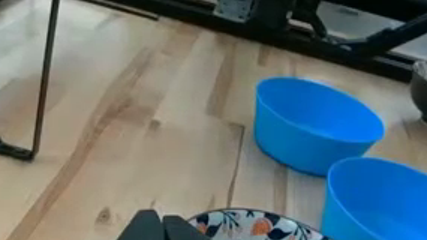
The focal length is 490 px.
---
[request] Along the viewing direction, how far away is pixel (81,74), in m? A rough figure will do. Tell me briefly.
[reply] About 0.52 m.
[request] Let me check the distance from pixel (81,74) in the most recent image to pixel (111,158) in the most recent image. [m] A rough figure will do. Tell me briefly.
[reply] Close to 0.16 m.
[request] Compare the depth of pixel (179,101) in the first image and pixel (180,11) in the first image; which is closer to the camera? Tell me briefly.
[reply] Pixel (179,101) in the first image is nearer.
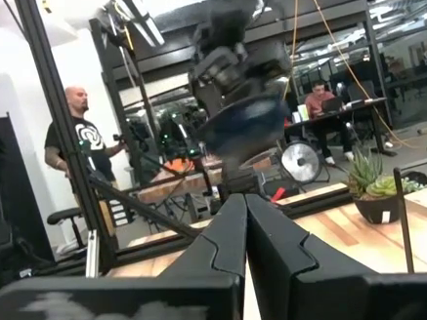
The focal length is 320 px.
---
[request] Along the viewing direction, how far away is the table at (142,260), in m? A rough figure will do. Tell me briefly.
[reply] Close to 0.80 m.
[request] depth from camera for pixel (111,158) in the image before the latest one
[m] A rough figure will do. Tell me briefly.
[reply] 0.41 m from the camera.
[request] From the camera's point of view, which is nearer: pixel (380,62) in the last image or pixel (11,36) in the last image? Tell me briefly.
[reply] Looks like pixel (11,36) in the last image.
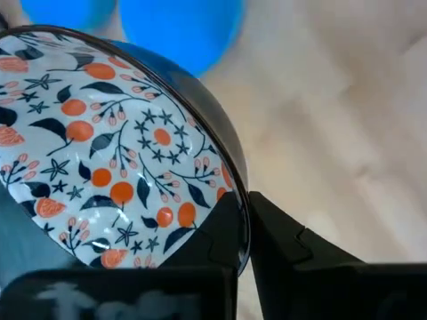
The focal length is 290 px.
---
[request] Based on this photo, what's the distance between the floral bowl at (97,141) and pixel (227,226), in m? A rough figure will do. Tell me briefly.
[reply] Straight line: 0.11 m.
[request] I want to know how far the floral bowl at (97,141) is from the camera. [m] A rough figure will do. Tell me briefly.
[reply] Around 0.15 m.
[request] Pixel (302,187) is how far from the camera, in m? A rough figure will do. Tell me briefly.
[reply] I'd say 0.30 m.
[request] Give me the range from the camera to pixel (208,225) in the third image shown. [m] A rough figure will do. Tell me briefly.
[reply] Looks like 0.08 m.
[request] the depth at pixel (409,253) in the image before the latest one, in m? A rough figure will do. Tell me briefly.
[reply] 0.35 m, roughly.
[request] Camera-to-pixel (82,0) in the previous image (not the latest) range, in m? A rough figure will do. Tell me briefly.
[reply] Looks like 3.60 m.
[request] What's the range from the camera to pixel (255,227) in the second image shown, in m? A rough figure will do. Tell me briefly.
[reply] Pixel (255,227) in the second image shown sits about 0.09 m away.
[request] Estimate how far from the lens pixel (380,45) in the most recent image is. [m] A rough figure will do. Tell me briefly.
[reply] Pixel (380,45) in the most recent image sits about 0.22 m away.
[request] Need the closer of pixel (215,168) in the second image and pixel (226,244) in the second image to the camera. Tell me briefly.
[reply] The nearer one is pixel (226,244) in the second image.
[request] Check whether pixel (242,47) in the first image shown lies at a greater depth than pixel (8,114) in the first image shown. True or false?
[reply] true
